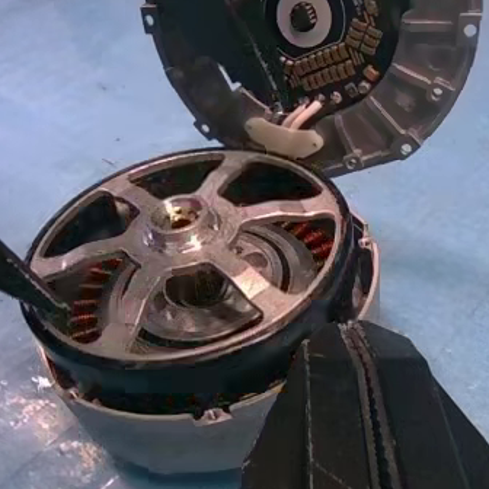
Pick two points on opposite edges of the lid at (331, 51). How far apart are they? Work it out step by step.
True span ~ 8.8 cm
Opposite edges: (159, 51), (473, 51)
Span in the image = 473 - 159 = 314 px
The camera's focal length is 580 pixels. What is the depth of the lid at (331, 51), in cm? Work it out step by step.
Distance from the camera = focal length * true span / span in the image = 580 * 8.8 / 314 = 16.3 cm
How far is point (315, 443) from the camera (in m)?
0.066
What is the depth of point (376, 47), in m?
0.156
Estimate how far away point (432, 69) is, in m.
0.154
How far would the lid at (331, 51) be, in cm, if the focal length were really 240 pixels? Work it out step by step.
Distance from the camera = focal length * true span / span in the image = 240 * 8.8 / 314 = 6.7 cm
